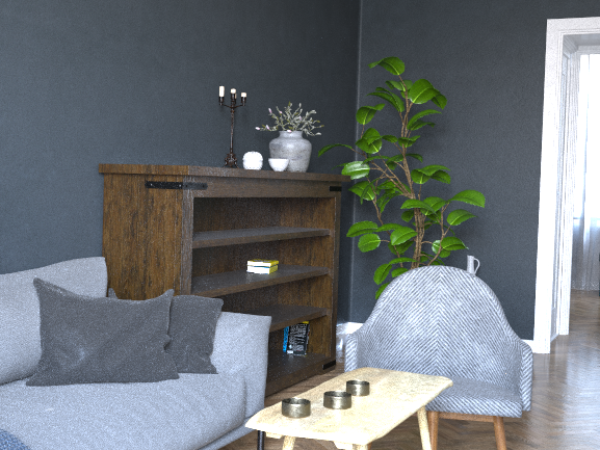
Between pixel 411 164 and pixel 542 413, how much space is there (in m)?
2.54

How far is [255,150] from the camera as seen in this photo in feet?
17.7

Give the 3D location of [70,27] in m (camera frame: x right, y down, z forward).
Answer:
(-0.95, -0.82, 3.76)

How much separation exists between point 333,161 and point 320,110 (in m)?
0.43

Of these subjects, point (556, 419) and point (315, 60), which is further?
point (315, 60)

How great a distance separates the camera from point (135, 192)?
393 centimetres

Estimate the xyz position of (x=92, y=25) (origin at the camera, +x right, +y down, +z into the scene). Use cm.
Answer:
(-89, -85, 390)

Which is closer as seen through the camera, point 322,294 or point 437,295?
point 437,295

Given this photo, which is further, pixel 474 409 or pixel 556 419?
pixel 556 419

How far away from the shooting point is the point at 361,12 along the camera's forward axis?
688 centimetres

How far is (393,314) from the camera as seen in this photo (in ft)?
11.4

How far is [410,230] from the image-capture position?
18.1 feet

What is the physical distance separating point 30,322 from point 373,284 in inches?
163

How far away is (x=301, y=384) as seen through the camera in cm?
512

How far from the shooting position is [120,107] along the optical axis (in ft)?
13.5

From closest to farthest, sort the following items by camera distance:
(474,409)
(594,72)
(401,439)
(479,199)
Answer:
(474,409) → (401,439) → (479,199) → (594,72)

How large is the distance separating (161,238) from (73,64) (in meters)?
0.81

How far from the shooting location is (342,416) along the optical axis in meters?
2.26

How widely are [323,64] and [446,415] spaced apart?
3.48 metres

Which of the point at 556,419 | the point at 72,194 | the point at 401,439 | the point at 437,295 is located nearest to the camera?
the point at 437,295

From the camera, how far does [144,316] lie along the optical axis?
124 inches

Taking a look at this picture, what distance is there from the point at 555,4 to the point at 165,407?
4534 mm

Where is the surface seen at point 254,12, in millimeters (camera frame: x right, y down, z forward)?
(-265, -1222, 5295)
